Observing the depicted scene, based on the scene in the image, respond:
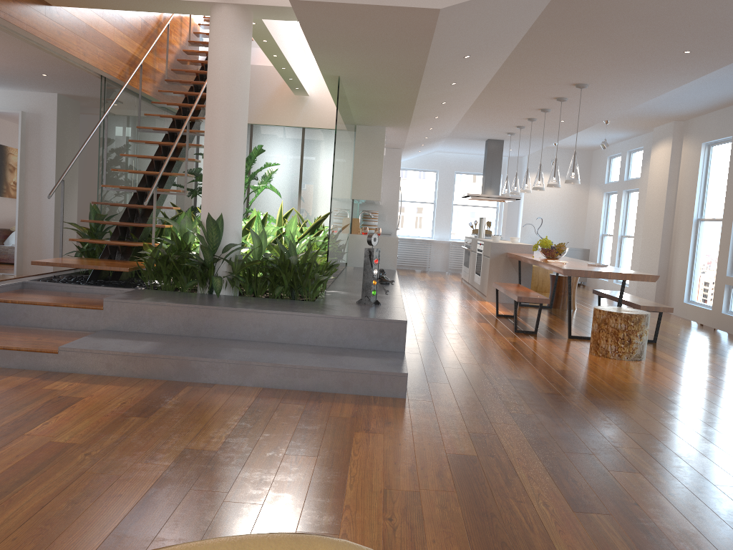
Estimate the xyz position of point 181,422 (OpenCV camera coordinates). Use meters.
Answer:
(-0.89, 0.71, 3.07)

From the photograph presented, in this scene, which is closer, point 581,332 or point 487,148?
point 581,332

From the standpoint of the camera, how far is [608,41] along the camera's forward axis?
4.90 metres

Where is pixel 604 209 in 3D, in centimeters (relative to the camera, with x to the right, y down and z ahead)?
(453, -125, 1207)

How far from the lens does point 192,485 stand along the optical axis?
7.85 feet

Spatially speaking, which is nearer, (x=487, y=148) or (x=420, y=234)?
(x=487, y=148)

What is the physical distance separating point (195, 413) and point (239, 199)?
2.21 meters

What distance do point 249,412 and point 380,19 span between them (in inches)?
97.3

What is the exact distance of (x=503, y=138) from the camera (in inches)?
419

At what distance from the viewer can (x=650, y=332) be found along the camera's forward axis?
277 inches

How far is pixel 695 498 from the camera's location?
8.53ft

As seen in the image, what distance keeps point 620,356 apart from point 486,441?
2.74m

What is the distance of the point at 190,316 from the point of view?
14.3 ft

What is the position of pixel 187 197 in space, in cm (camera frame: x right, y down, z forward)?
(-259, -113, 920)

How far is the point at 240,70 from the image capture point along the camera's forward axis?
16.0 feet

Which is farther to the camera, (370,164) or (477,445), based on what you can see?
(370,164)

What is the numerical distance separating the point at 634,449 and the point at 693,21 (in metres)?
2.97

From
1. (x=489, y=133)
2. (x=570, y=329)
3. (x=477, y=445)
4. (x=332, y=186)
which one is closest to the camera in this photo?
(x=477, y=445)

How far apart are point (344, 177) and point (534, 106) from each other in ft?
8.32

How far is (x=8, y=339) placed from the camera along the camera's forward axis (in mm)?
3980

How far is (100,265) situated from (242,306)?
1.35m

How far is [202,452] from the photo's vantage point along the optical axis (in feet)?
8.90

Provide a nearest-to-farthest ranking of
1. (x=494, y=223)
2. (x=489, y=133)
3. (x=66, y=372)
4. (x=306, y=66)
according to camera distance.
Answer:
(x=66, y=372) → (x=306, y=66) → (x=489, y=133) → (x=494, y=223)
